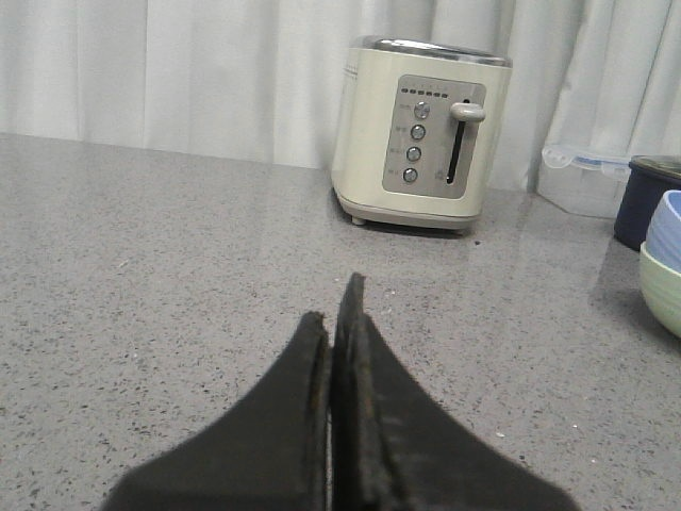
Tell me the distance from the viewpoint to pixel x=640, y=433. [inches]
Approximately 10.7 inches.
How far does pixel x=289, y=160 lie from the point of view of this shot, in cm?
Approximately 76.6 centimetres.
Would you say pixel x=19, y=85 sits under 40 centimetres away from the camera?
No.
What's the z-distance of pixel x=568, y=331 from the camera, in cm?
Approximately 37.1 centimetres.
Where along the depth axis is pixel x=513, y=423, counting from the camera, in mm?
Approximately 267 millimetres.
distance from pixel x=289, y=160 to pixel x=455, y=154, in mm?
Approximately 327 millimetres.
